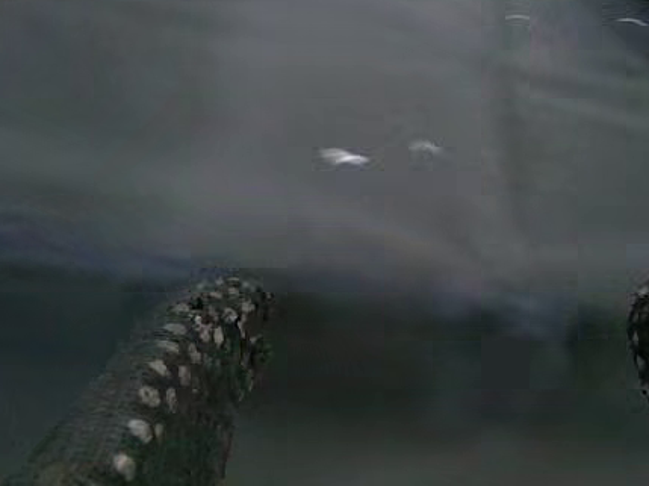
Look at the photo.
(1) Tell me how far into the scene the surface at (212, 385) sits, measured from the camera. Use cm.
Solution: About 8.3 centimeters.
(2) I want to know how far the surface at (121, 409) is from the camera. Use cm.
Solution: About 6.3 centimeters.
(3) Work out how far the surface at (189, 395) is from the camera's viewpoint. Use cm.
Solution: About 7.5 centimeters.
(4) From where this photo was taken, how far away is the surface at (227, 418)? Use cm.
Solution: About 8.7 centimeters.
(5) From the camera, how far is the surface at (211, 285)? Use cm.
Solution: About 9.1 centimeters.
(6) Let me know the depth of the surface at (253, 305). Use cm.
Solution: About 9.7 centimeters.
(7) Where along the depth axis is the surface at (250, 339), counting from the camera? Use cm.
Solution: About 9.9 centimeters.
(8) If you measured straight from the surface at (121, 409) to the surface at (212, 385) with a ruler, what would you get? Use cm.
Solution: About 2.1 centimeters.
